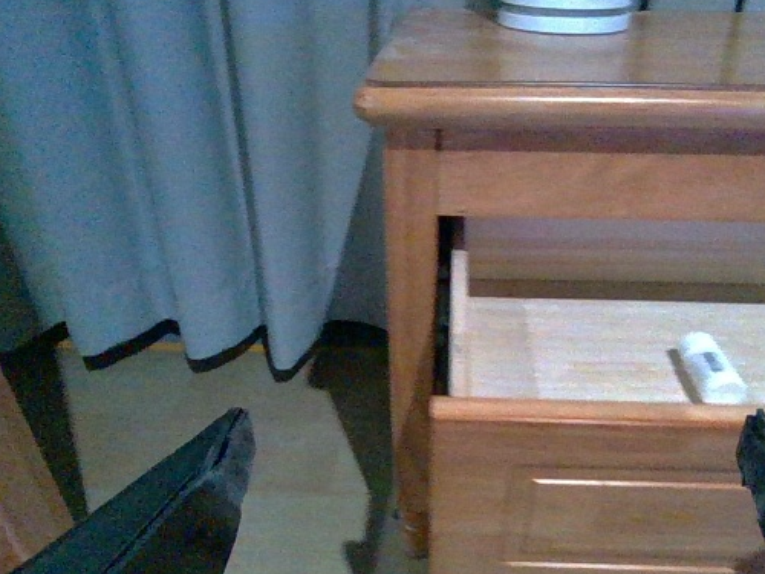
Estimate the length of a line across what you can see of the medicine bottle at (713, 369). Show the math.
Actual size ≈ 2.9 cm
Opposite edges: (691, 384), (729, 360)
Apparent size = √((729 − 691)² + (384 − 360)²) = 45 px
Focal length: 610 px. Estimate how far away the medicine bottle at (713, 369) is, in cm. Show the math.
Distance = focal length × actual size / apparent size = 610 × 2.9 / 45 = 39.3 cm
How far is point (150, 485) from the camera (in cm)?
7.9
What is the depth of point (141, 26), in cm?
62.7
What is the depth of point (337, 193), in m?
0.767
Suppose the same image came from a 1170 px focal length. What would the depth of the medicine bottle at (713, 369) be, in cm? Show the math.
Distance = focal length × actual size / apparent size = 1170 × 2.9 / 45 = 75.4 cm
